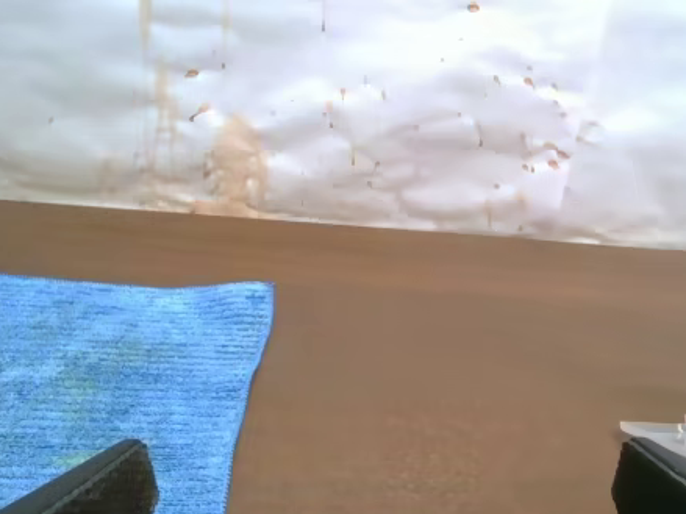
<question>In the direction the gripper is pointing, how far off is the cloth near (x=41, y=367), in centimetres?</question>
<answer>It's 19.8 centimetres.</answer>
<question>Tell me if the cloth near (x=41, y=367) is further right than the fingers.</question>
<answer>No.</answer>
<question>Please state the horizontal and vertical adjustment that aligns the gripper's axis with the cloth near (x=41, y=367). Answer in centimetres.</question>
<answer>It's 24.1 centimetres left and 13.3 centimetres down.</answer>
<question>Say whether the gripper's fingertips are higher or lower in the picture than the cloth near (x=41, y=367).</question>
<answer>The gripper's fingertips are lower in the picture.</answer>
